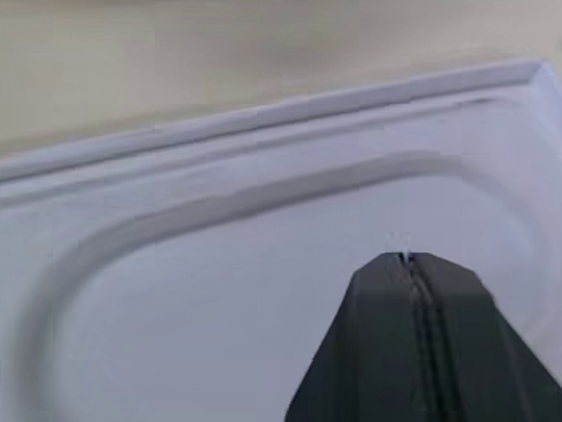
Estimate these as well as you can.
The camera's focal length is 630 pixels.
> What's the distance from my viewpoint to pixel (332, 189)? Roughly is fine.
Maybe 174 mm.
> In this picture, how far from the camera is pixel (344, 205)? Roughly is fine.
Pixel (344, 205) sits about 172 mm away.
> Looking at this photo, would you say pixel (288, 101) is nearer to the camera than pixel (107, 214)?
No
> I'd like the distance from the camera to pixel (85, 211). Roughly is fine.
Around 156 mm.
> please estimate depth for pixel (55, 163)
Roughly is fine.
Somewhere near 159 mm.
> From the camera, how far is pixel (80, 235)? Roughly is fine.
153 mm.
